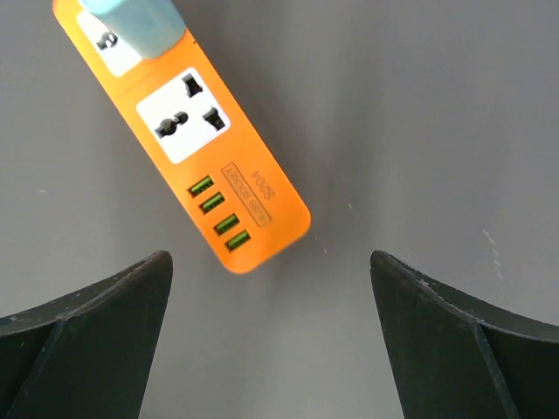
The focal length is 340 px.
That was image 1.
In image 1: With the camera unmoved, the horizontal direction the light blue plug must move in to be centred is right.
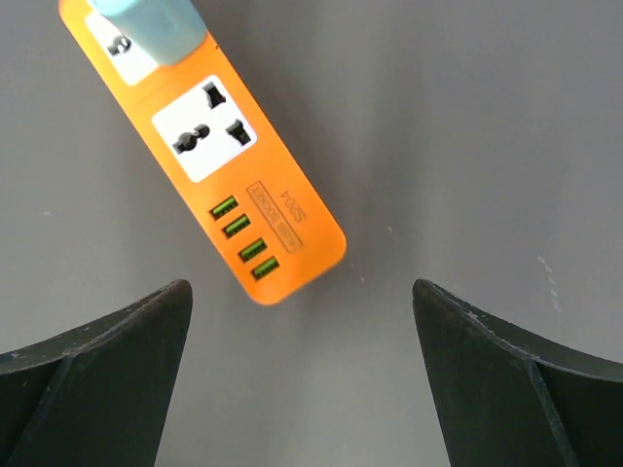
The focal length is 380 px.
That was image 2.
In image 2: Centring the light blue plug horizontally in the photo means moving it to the right.
